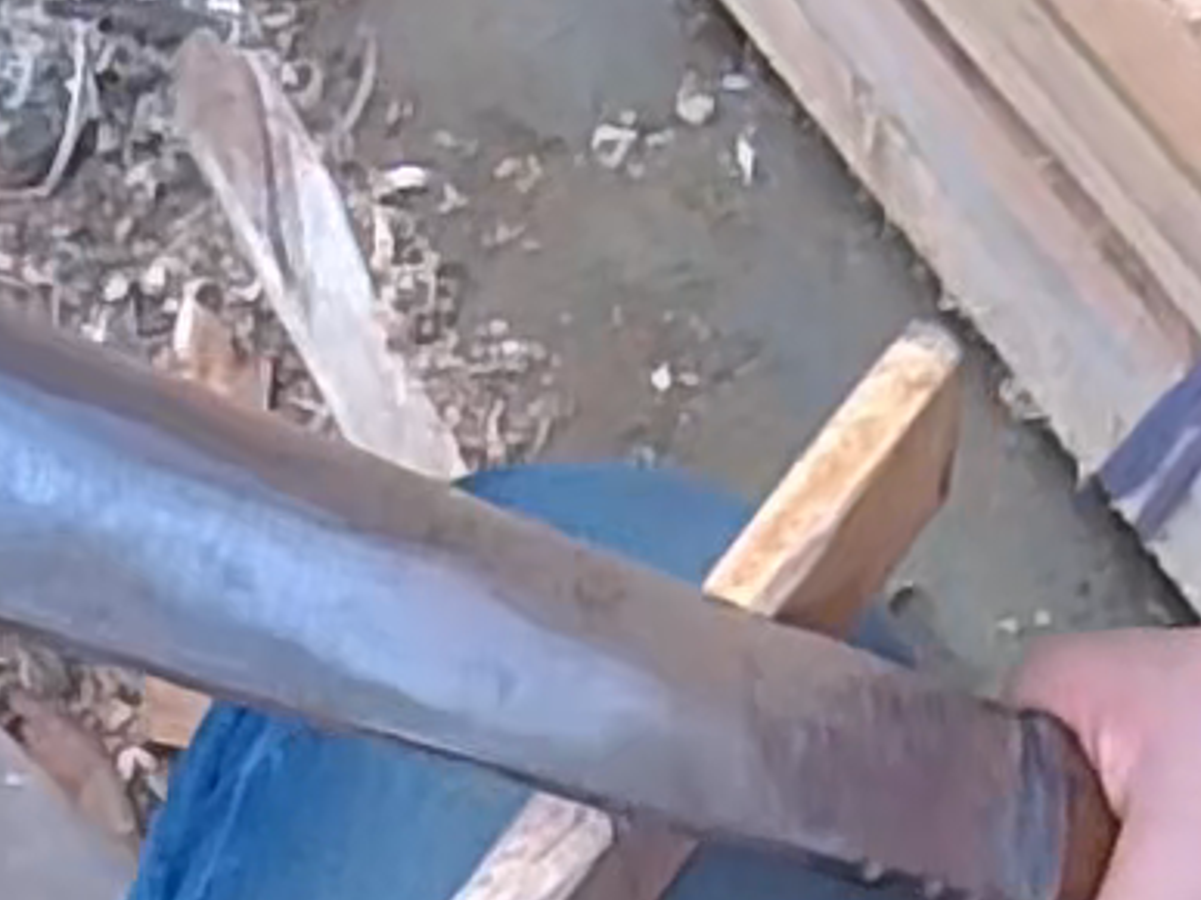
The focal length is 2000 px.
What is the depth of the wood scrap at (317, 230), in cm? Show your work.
Opposite edges: (192, 37), (427, 475)
Physical size ~ 27.1 cm
Apparent size = sqrt((427 - 192)**2 + (475 - 37)**2) = 497 px
Distance from the camera = focal length * physical size / apparent size = 2000 * 27.1 / 497 = 109.1 cm
